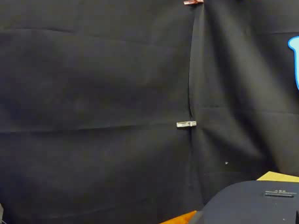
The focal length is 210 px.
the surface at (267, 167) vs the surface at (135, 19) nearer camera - The surface at (267, 167)
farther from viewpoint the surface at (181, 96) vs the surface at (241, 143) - The surface at (181, 96)
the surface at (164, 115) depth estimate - 38.9 inches
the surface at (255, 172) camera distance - 32.0 inches
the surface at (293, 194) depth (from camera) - 10.0 inches
